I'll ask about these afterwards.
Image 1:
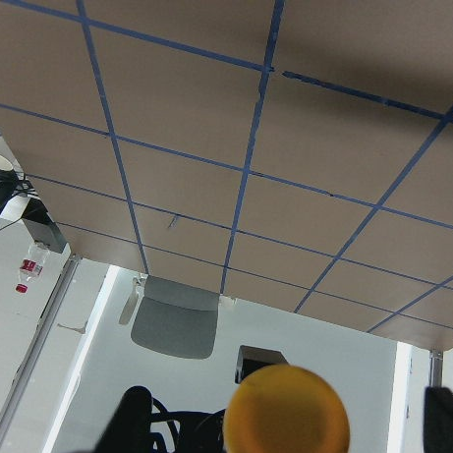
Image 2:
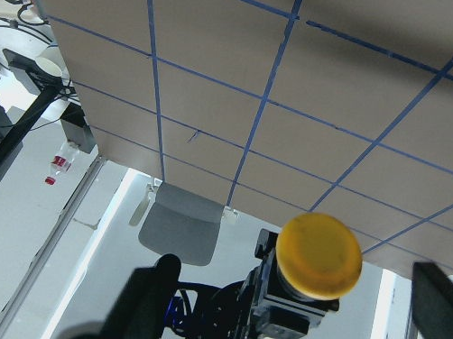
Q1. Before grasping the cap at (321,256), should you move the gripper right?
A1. yes

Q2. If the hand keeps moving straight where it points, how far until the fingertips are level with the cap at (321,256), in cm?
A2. around 9 cm

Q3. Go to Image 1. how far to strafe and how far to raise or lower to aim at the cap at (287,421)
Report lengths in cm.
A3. 0 cm to the right and 1 cm down

